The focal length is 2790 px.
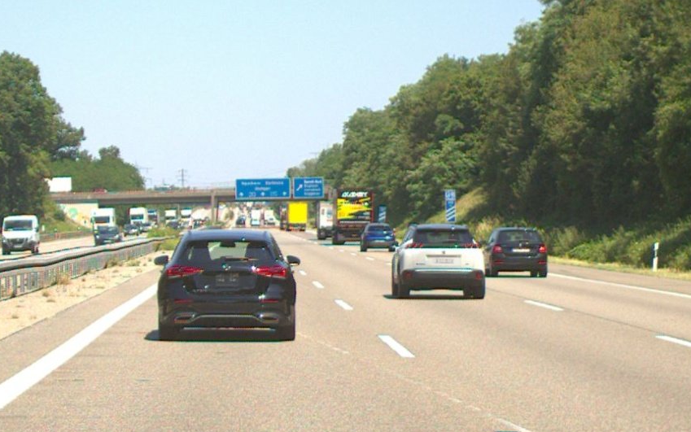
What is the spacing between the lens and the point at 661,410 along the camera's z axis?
71.5ft

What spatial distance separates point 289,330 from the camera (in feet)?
110

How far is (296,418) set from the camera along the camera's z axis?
806 inches

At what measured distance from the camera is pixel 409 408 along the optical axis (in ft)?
71.0

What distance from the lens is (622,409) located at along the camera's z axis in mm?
21761

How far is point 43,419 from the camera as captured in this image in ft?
66.2

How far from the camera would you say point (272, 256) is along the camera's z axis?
3390 cm
